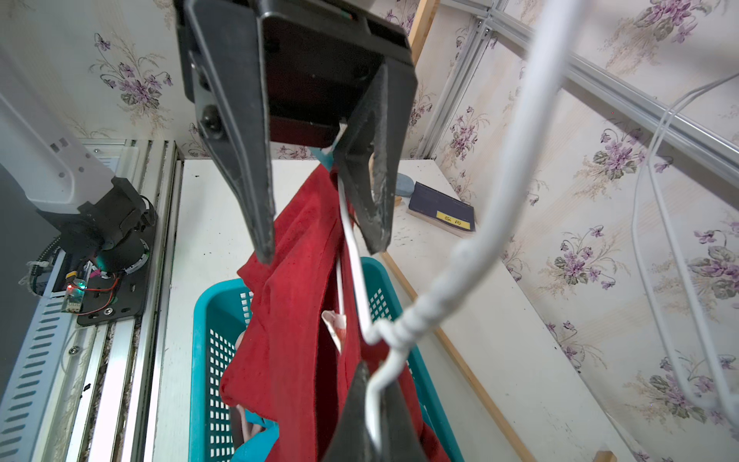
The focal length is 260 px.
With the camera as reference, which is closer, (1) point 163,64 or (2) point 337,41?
(2) point 337,41

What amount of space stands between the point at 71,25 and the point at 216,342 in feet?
1.829

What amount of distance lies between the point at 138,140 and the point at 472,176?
84.8cm

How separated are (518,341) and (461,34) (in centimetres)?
70.4

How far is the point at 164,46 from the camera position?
494 millimetres

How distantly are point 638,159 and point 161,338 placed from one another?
2.702 feet

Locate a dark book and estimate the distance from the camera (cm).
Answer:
[440, 208], 70.8 cm

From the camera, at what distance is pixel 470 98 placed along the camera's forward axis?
74.8 centimetres

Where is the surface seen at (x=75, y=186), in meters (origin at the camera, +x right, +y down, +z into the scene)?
(-0.338, -0.045, 0.294)

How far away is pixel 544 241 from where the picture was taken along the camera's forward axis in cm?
60.0

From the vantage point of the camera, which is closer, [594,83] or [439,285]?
[439,285]

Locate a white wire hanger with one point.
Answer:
[403, 332]

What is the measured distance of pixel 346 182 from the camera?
0.486 ft

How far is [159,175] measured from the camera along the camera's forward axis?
548 millimetres

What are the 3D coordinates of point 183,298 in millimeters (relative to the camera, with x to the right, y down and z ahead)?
(-304, 103, 416)

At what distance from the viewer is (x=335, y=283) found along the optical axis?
125mm

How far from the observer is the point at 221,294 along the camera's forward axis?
1.105 ft

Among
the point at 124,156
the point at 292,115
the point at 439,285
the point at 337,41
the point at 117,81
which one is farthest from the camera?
the point at 124,156

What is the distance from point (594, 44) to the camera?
0.486 m
